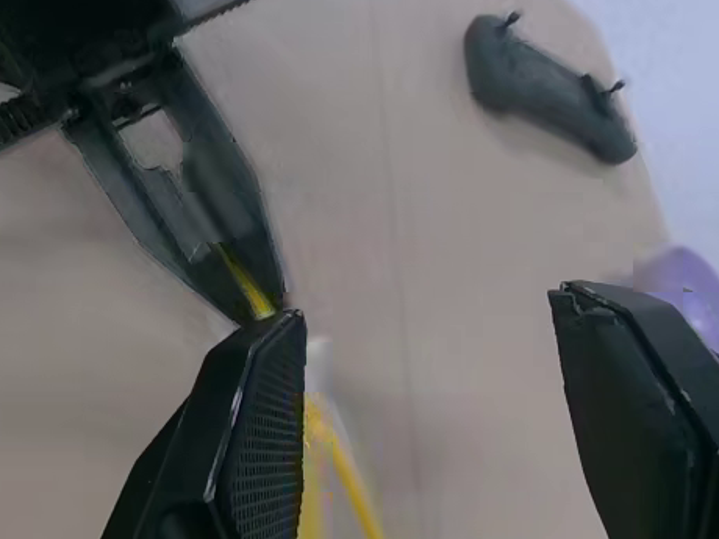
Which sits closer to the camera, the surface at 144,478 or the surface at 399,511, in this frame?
The surface at 144,478

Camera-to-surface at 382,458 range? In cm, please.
27.4 centimeters

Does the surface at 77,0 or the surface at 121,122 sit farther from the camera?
The surface at 121,122

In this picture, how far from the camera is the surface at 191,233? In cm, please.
16.8 centimeters

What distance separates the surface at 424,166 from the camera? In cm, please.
39.8 centimeters

